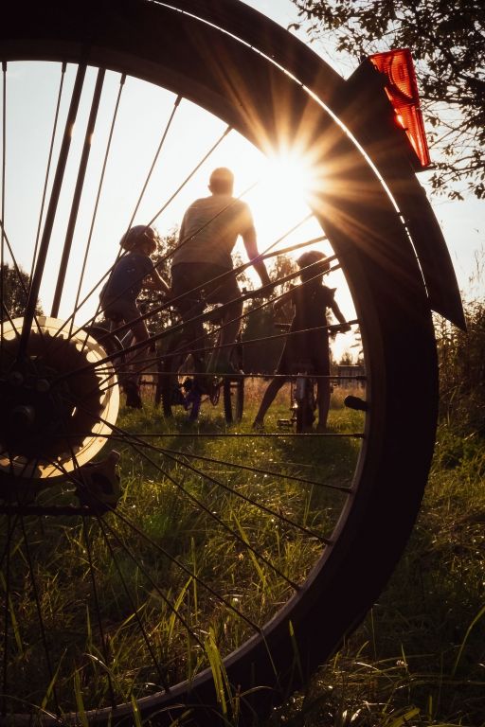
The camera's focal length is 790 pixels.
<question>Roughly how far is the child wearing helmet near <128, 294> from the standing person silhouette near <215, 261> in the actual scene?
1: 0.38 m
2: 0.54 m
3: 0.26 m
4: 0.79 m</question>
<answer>2: 0.54 m</answer>
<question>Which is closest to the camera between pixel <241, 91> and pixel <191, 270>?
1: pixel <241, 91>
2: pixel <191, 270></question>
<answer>1: pixel <241, 91></answer>
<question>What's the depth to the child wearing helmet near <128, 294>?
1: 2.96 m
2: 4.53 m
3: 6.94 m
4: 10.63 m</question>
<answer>2: 4.53 m</answer>
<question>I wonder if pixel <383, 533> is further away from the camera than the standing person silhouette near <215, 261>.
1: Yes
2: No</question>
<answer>2: No</answer>
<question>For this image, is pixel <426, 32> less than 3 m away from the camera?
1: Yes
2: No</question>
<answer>2: No</answer>
